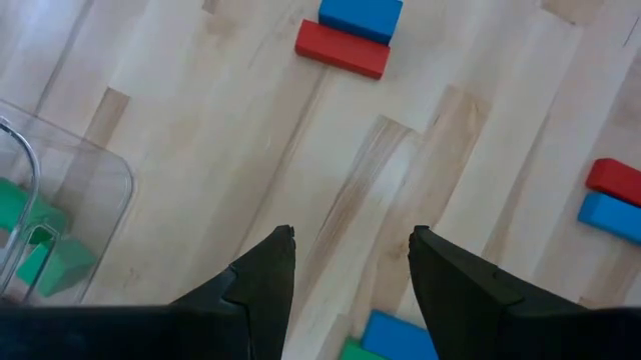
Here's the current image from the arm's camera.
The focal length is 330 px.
With 30 centimetres more along my pointing direction, would I still be short of the red block at [348, 51]? Format: JSON
=> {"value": false}
With 5 centimetres more along my pointing direction, would I still be short of the blue block at [397, 340]? Format: JSON
=> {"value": true}
With 7 centimetres more along my pointing direction, would I still be short of the green block at [72, 259]? Format: JSON
=> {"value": true}
